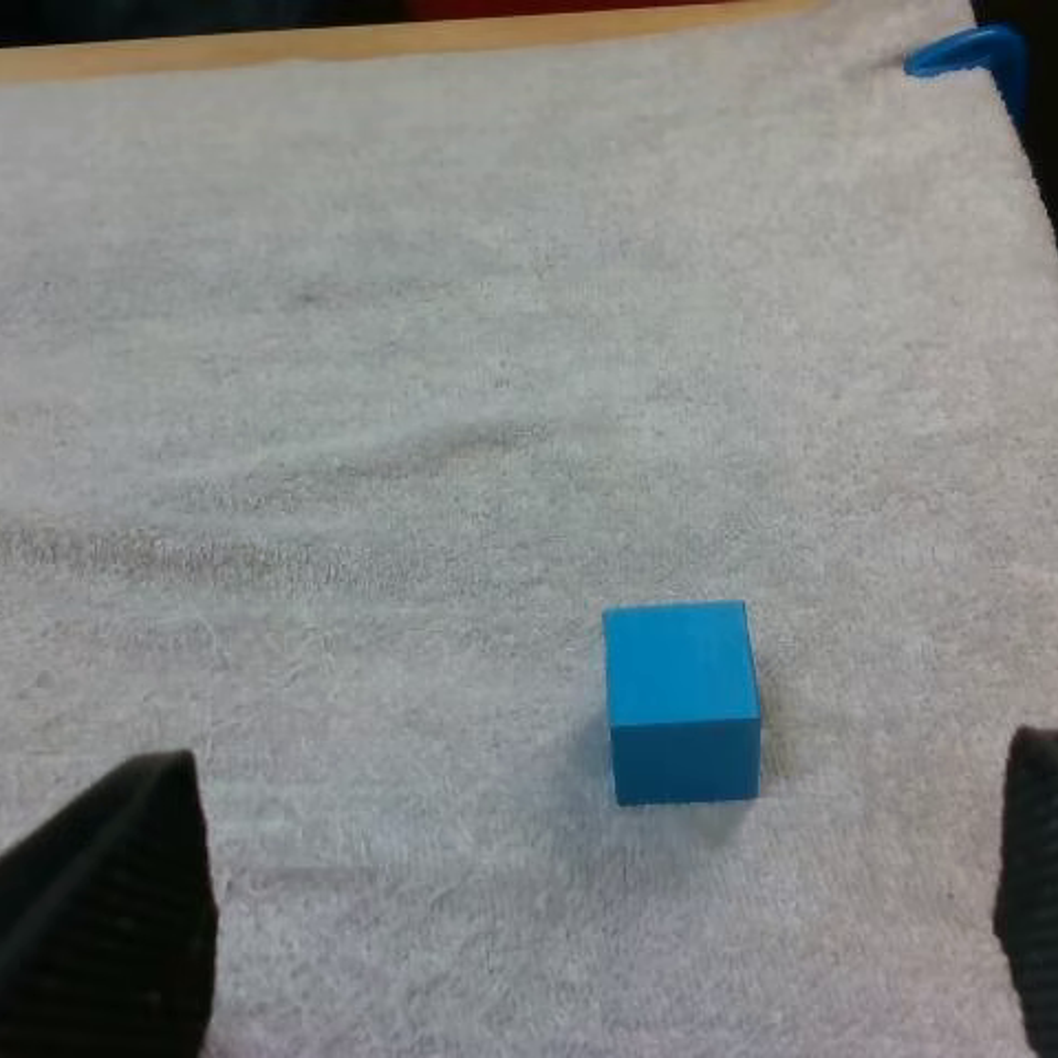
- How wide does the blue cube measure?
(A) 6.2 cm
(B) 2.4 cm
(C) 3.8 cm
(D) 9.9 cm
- C
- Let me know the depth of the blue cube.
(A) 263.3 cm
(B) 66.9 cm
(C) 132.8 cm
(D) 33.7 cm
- D
